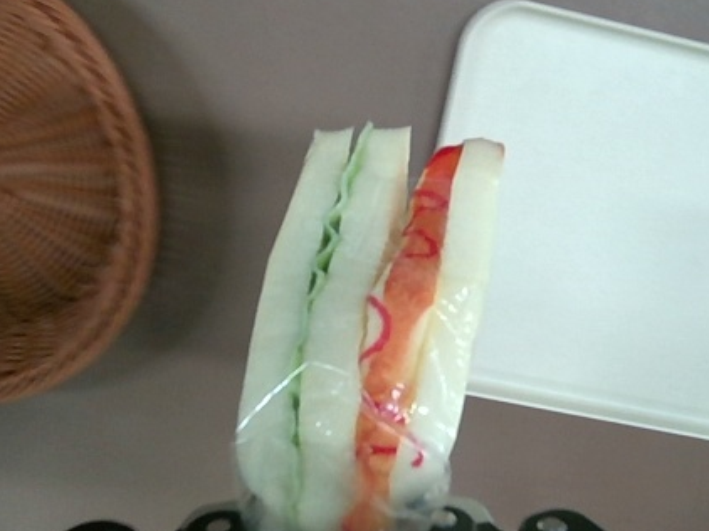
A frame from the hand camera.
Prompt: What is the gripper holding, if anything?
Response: A sandwich in clear wrapping

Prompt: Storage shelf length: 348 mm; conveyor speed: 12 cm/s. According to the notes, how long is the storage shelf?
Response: 348 mm

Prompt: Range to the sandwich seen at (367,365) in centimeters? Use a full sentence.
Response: Judging by eye, the sandwich seen at (367,365) is 12.4 centimeters from the camera.

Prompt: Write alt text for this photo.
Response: A wrapped sandwich held above a grayish-brown surface, with a woven basket on the left and a white tray on the right.

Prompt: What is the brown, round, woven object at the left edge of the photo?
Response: It is a wicker basket.

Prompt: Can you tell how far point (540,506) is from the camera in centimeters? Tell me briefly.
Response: Looking through the camera, point (540,506) is about 49.9 centimeters away.

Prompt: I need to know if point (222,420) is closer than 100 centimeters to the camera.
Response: yes

